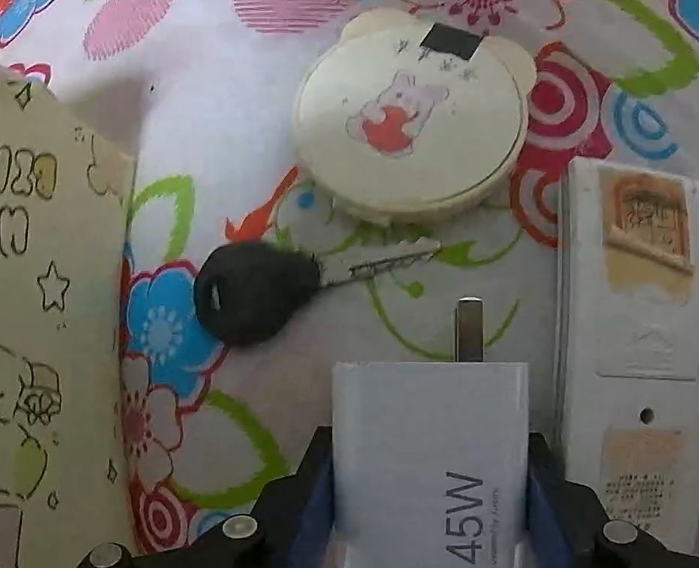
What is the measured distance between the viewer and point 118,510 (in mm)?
118

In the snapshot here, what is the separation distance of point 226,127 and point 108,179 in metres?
0.045

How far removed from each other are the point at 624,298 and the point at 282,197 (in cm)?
10.4

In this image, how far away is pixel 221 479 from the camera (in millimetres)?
127

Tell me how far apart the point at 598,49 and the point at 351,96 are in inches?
3.75

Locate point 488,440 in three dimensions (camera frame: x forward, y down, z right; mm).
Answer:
(94, 34, 30)

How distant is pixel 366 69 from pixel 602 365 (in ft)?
0.376

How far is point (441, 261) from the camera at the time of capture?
13.2 cm

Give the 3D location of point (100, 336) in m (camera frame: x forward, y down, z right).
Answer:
(0.127, 0.014, -0.077)

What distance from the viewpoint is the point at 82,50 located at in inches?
7.09

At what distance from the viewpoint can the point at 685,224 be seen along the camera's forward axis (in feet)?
0.337

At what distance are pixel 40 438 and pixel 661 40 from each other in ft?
0.811

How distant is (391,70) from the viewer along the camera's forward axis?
5.47 inches

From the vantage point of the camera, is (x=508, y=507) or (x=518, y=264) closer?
(x=508, y=507)

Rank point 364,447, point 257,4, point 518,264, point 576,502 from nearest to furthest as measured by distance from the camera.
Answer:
point 576,502 → point 364,447 → point 518,264 → point 257,4

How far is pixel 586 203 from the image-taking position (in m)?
0.109

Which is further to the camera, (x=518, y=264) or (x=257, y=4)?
(x=257, y=4)

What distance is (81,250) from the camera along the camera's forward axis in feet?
0.396

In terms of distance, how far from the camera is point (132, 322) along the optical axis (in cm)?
14.2

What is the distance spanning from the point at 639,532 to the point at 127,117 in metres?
0.207

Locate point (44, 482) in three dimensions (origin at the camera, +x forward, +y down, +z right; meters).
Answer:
(0.089, 0.046, -0.078)

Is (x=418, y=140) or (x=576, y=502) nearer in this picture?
(x=576, y=502)

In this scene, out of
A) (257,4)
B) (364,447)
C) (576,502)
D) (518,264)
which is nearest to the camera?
(576,502)
